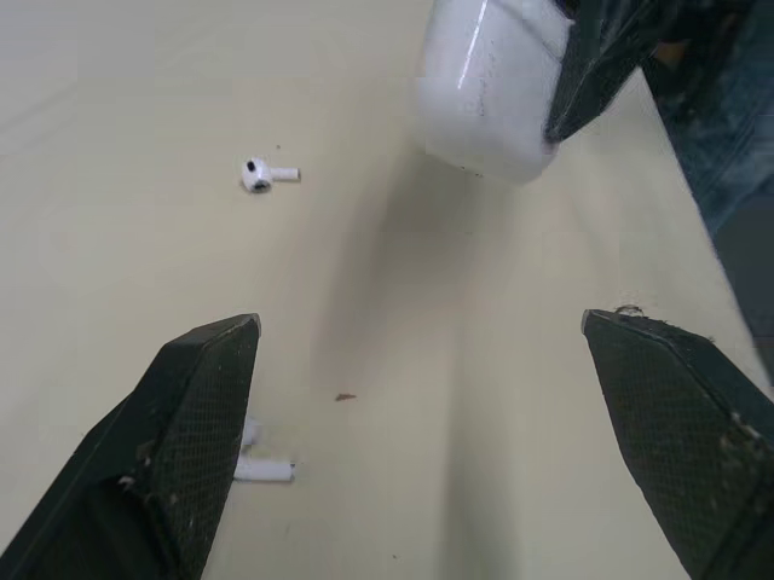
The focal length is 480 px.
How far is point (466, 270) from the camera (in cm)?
21.6
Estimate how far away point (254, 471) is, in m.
0.145
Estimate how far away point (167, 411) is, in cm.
6.4
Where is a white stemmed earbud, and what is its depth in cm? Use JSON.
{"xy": [259, 175], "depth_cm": 23.4}
